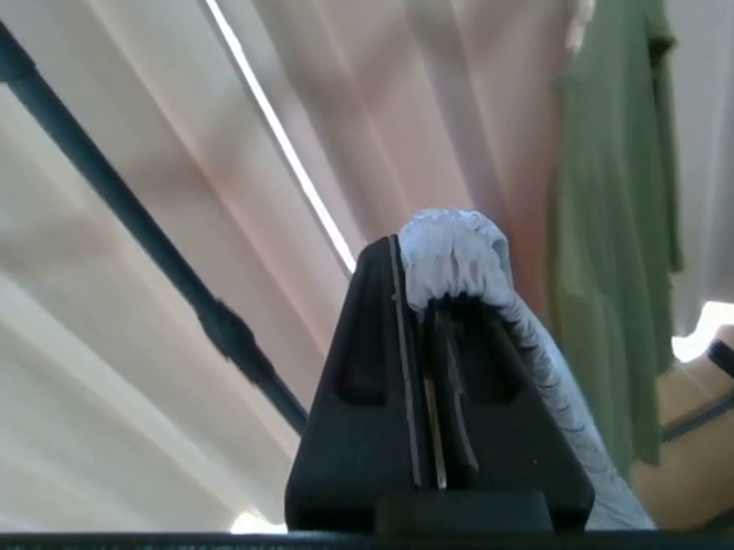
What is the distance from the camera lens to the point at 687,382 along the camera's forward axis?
1.05m

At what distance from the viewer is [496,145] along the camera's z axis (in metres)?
0.69

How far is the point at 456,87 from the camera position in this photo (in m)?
0.62

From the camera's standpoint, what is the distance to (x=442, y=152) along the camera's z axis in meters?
0.68

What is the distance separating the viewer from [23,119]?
0.50 meters

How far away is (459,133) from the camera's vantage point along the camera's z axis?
662 mm

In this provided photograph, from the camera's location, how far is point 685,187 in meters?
0.74
